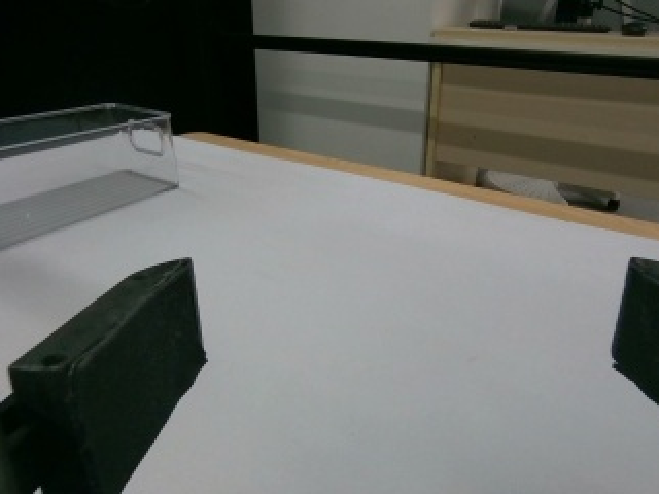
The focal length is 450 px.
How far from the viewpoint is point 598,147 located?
1.252m

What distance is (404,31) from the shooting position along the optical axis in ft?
4.590

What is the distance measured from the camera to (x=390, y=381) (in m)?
0.224

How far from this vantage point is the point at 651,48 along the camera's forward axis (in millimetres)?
1070

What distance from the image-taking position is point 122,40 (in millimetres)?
1250

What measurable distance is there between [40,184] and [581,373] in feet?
1.325

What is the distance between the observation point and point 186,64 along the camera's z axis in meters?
1.488

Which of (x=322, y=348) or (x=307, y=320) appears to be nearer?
(x=322, y=348)

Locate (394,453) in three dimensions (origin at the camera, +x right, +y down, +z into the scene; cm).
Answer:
(2.8, 8.8, 18.7)

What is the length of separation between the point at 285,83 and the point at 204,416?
67.65 inches

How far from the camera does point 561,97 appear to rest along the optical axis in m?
1.252

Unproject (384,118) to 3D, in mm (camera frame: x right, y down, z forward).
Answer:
(197, -458, 1581)

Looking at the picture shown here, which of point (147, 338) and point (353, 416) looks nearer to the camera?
point (147, 338)

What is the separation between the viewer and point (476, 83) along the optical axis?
54.36 inches

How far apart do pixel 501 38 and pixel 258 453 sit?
4.590 feet

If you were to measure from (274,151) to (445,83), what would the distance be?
38.79 inches

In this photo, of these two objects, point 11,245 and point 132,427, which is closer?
point 132,427

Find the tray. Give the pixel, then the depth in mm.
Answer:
(44,173), 370 mm
